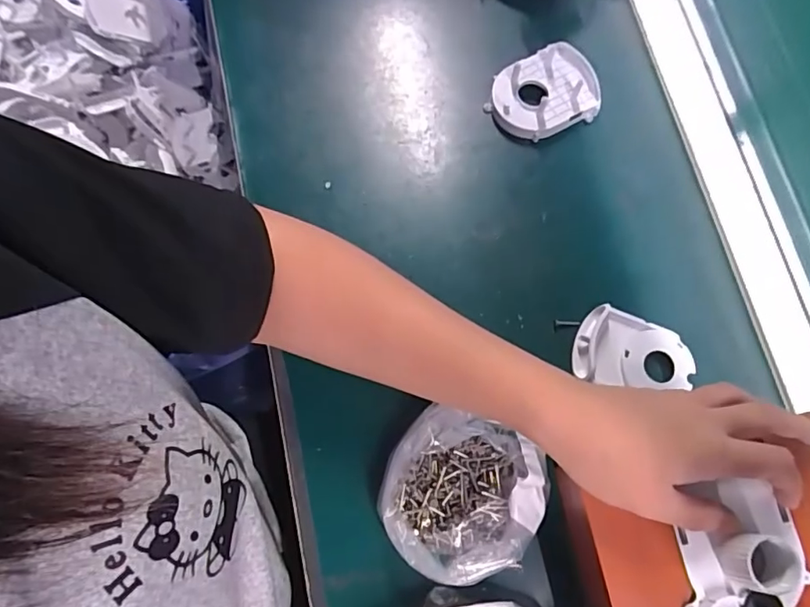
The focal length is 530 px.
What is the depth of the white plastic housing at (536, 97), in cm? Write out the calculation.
Edges: (494, 121), (594, 70)
True size ≈ 9.0 cm
Apparent size = √((594 - 494)² + (121 - 70)²) = 112 px
Depth = focal length × true size / apparent size = 530 × 9.0 / 112 = 42.6 cm
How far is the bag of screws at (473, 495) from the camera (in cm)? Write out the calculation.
Edges: (497, 423), (421, 575)
True size ≈ 10.6 cm
Apparent size = √((497 - 421)² + (575 - 423)²) = 170 px
Depth = focal length × true size / apparent size = 530 × 10.6 / 170 = 33.0 cm
